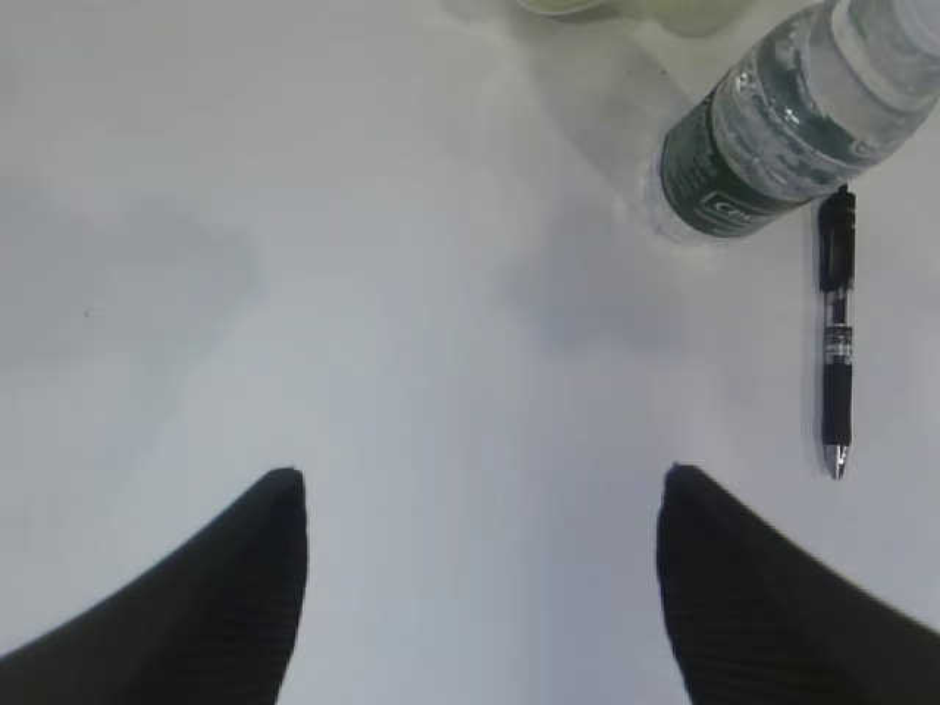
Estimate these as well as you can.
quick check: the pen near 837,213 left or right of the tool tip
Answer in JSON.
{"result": "right"}
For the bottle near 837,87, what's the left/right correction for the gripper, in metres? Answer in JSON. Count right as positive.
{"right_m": 0.109}
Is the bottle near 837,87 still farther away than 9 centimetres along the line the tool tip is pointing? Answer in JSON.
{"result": true}
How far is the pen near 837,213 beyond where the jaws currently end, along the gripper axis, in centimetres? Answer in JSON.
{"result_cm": 25.0}
